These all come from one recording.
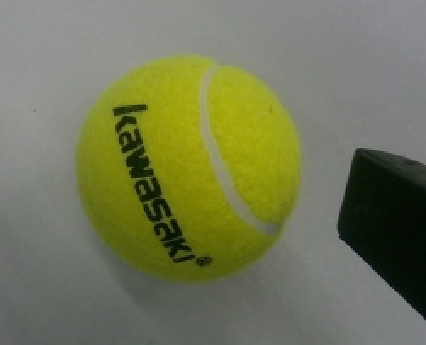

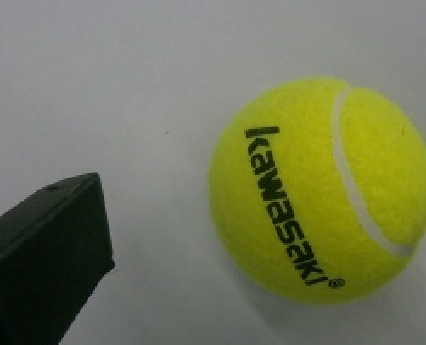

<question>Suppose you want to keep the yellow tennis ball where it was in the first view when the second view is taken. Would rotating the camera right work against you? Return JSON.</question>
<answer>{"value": "no"}</answer>
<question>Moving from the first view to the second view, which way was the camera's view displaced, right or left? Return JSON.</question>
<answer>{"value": "left"}</answer>
